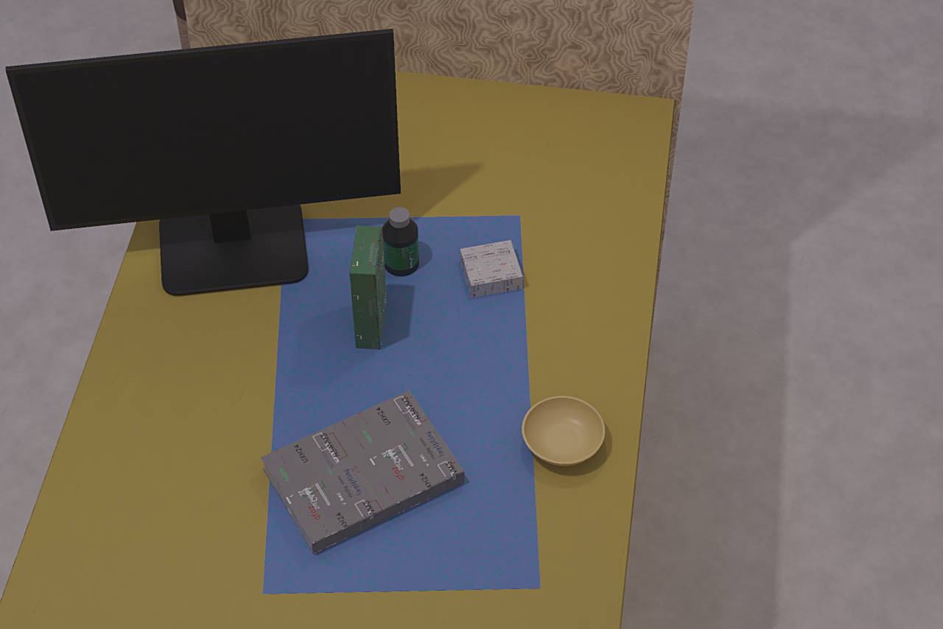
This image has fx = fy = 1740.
(1) distance from camera to the box at <368, 286>? No need to be exact.
Solution: Close to 8ft.
(2) Estimate the camera's range to the bottle at <401, 243>. No need to be exact.
Solution: It's about 8ft away.
(3) which is deeper the spot at <250, 132> or the spot at <688, 574>
Solution: The spot at <688, 574>, it's more distant.
(4) For this image, is the book at <362, 471> less than 10ft away from the camera? True or false?
Solution: True
(5) Camera-to-spot at <477, 344> range? No need to be exact.
Solution: The spot at <477, 344> sits about 8ft away.
(6) Tell me the distance from the viewpoint to the spot at <614, 348>. No need to be exact.
Solution: It's about 8ft away.
